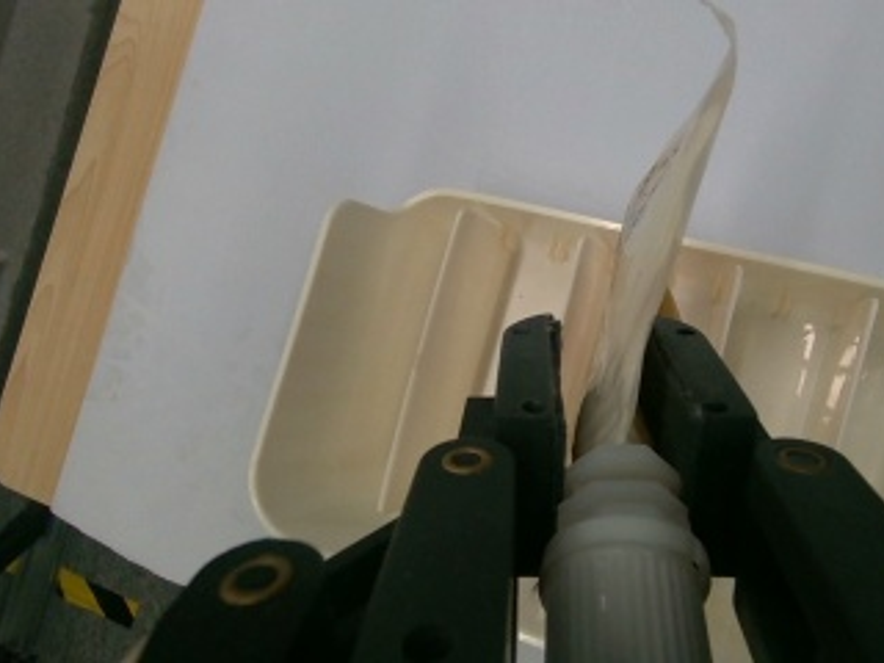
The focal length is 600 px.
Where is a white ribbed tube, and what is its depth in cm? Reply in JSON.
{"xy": [628, 570], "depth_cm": 6.7}
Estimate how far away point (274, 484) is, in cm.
21.7
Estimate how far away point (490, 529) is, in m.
0.06
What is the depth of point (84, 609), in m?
1.09
